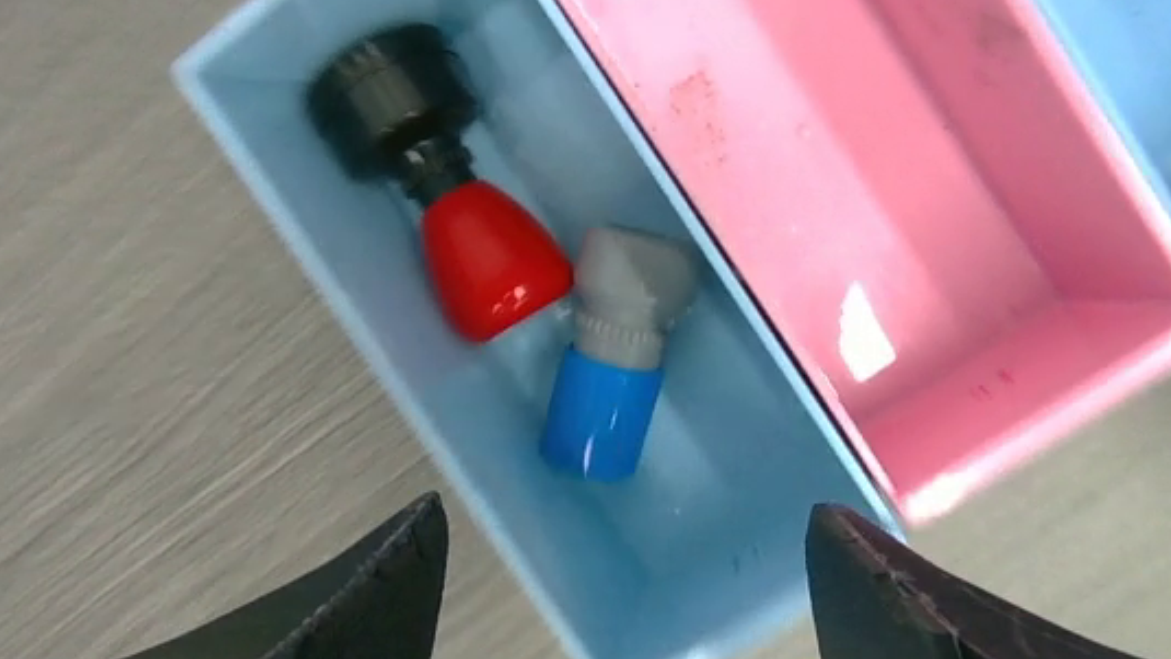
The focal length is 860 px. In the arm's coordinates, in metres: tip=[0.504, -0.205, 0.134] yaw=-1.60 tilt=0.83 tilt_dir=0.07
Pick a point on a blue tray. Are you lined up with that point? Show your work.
Blue tray: at (659, 572)
Where the gripper would land if it went straight down: (674, 452)
Gap right in the image ≈ -0.004 m
Gap up in the image ≈ -0.035 m
Image right, in the arm's axes = (cos(yaw), sin(yaw)) = (cos(-1.60), sin(-1.60)) = (-0.029, -1.000)
Image up, in the arm's axes = (-sin(yaw), cos(yaw)) = (1.000, -0.029)
Move = gap right × image right + gap up × image up = -0.004 × (-0.029, -1.000) + (-0.035) × (1.000, -0.029) = (-0.035, 0.005) m
Target = tip + move = (0.504, -0.205) + (-0.035, 0.005) = (0.469, -0.200) m
Length of the move = √((-0.035)² + 0.005²) = 0.035 m
Lined up (within 0.02 m)? 0.035 ≥ 0.02, so no
